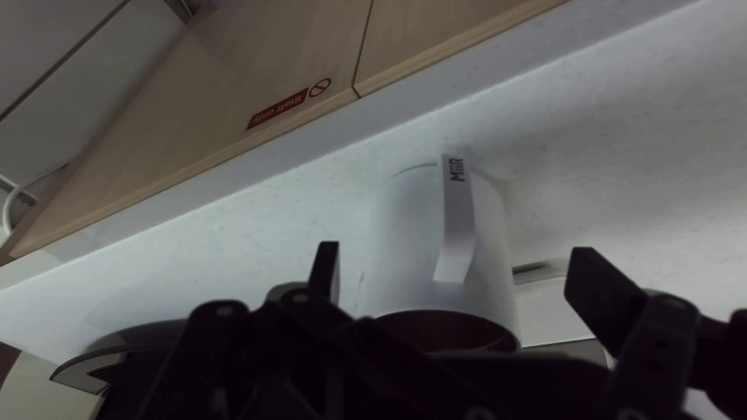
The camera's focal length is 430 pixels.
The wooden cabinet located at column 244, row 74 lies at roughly 49.9 centimetres from the camera.
